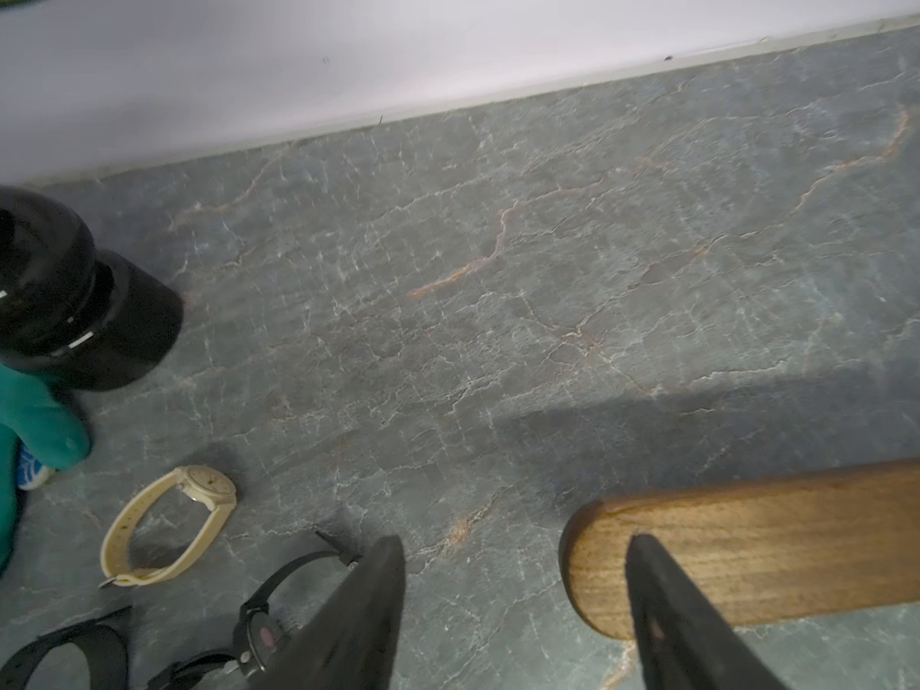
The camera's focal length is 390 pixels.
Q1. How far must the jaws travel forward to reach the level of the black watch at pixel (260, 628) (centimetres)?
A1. The black watch at pixel (260, 628) lies ahead of the gripper tips, along the gripper axis, by 5.8cm.

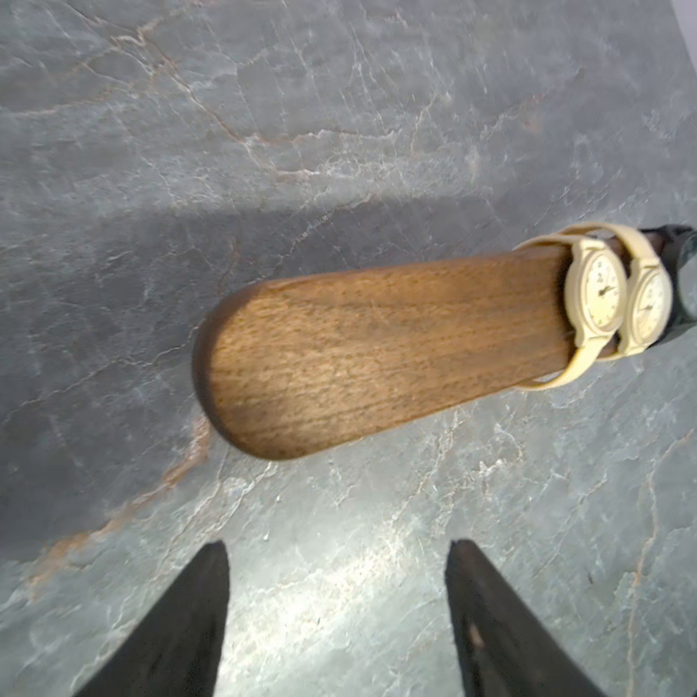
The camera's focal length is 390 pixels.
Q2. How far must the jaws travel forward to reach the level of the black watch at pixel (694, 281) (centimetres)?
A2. The black watch at pixel (694, 281) lies ahead of the gripper tips, along the gripper axis, by 11.4cm.

